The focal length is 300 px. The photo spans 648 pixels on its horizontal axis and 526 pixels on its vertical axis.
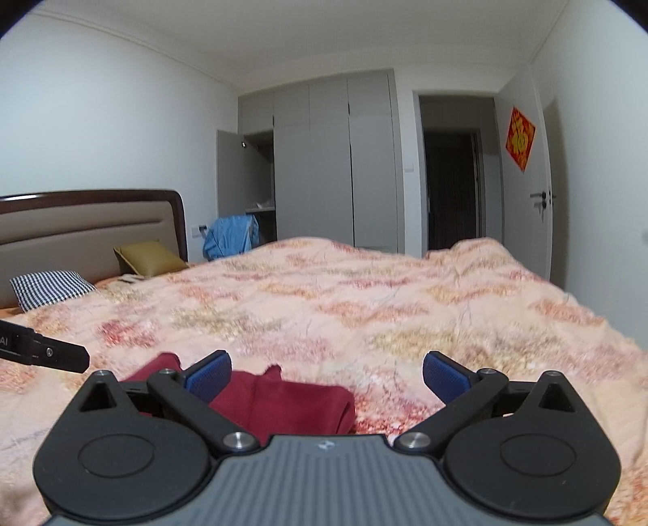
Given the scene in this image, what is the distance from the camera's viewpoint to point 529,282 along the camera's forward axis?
0.71m

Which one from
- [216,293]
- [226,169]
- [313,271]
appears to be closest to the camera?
[216,293]

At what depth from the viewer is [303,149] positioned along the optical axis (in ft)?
9.35

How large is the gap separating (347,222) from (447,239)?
1.91 metres

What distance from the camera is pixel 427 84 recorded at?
7.735 ft

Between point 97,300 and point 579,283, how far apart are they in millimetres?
2789

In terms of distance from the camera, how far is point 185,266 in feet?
5.73

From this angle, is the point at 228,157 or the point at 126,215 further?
the point at 228,157

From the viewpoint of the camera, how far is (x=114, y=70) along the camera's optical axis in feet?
4.71

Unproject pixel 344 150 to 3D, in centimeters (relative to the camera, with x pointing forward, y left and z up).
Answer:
(274.0, -15.0, 126.2)

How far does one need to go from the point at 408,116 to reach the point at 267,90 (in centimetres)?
157.9

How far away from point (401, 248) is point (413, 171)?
2.434 ft

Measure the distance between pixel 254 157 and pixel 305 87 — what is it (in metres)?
1.07

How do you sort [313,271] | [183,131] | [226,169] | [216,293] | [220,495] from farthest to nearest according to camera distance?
[226,169]
[183,131]
[313,271]
[216,293]
[220,495]

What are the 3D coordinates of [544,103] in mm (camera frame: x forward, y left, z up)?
(1833, -1951, 1595)

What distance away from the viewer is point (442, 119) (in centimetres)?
333.0

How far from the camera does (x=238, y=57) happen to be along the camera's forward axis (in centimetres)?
242.1

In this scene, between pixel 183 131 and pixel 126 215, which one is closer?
pixel 126 215

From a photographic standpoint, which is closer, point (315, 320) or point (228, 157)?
point (315, 320)

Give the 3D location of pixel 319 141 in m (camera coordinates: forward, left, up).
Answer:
(2.789, 0.089, 1.381)

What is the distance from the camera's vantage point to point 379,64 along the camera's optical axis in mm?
2436

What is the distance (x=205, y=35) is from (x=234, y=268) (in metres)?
2.40

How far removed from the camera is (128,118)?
1702mm
